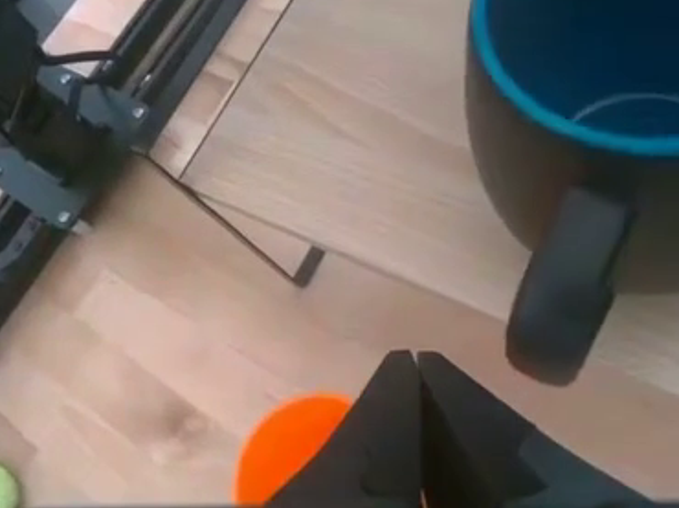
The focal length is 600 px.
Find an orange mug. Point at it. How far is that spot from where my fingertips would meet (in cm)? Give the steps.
Where the fingertips would meet: pixel (416, 390), depth ≈ 10.9 cm
Orange mug: pixel (292, 444), depth ≈ 29.7 cm
Forward = object depth - fingertip depth = 29.7 - 10.9 = 18.8 cm
Right of the fingertips ≈ -4.3 cm
Down from the fingertips ≈ 5.9 cm
Total distance = sqrt(forward^2 + right^2 + down^2) = sqrt(18.8^2 + (-4.3)^2 + 5.9^2) = 20.2 cm
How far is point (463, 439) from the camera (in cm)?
7.3
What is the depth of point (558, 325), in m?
0.13
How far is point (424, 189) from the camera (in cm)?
25.5
